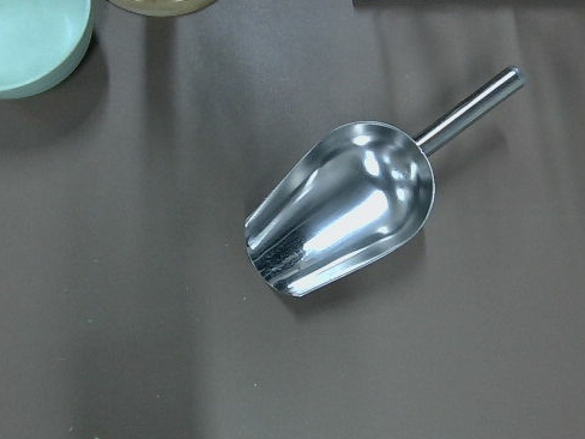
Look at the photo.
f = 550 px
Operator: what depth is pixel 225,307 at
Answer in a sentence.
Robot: Pixel 225,307 sits 419 mm from the camera.
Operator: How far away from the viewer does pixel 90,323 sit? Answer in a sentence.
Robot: From the viewpoint of this photo, pixel 90,323 is 412 mm away.
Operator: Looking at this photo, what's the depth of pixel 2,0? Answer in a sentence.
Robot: From the lens, pixel 2,0 is about 445 mm away.
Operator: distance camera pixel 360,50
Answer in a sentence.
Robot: Pixel 360,50 lies at roughly 465 mm from the camera.
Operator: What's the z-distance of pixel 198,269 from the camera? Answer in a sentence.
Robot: The photo places pixel 198,269 at a depth of 423 mm.
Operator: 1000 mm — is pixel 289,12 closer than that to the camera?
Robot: Yes
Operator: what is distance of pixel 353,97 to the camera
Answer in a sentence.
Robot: The range from the camera to pixel 353,97 is 457 mm.
